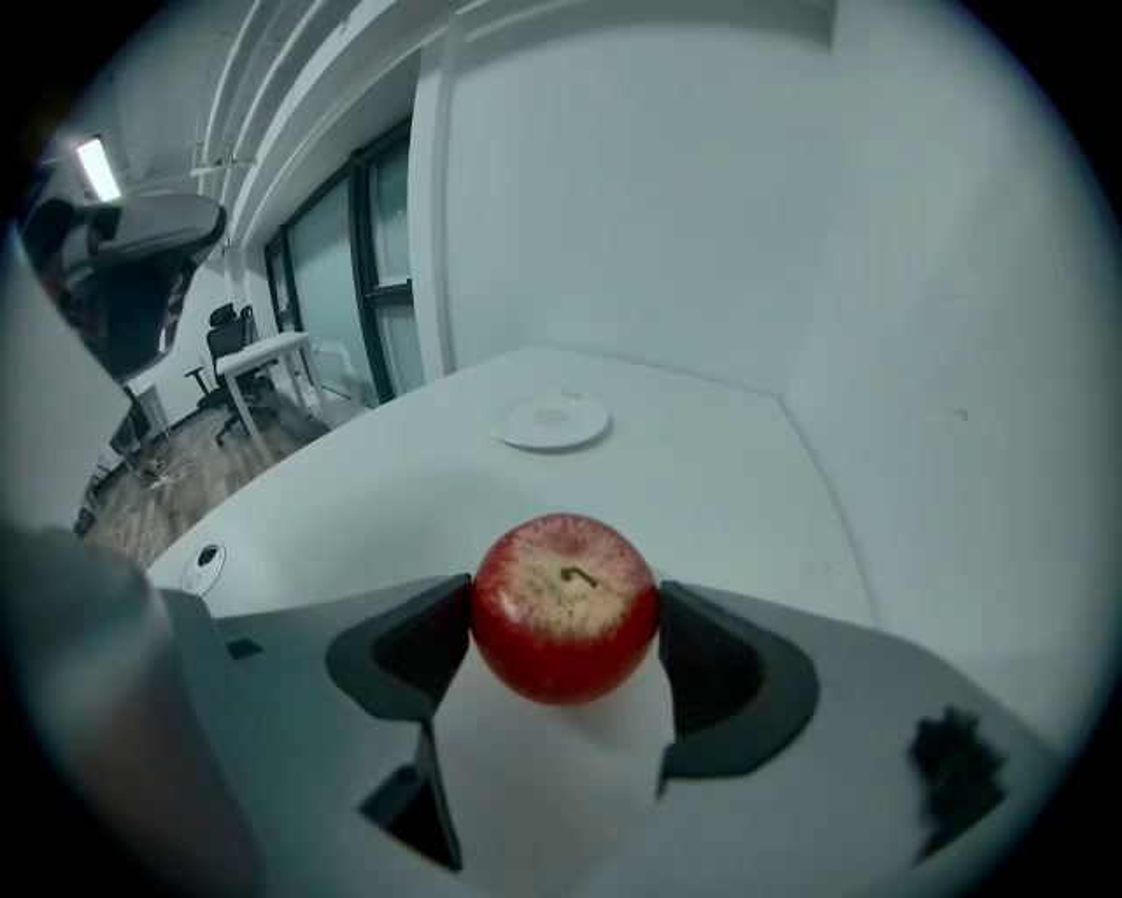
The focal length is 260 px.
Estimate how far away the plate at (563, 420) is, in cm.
31.9
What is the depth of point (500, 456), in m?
0.268
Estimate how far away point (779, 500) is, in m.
0.224
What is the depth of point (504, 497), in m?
0.223
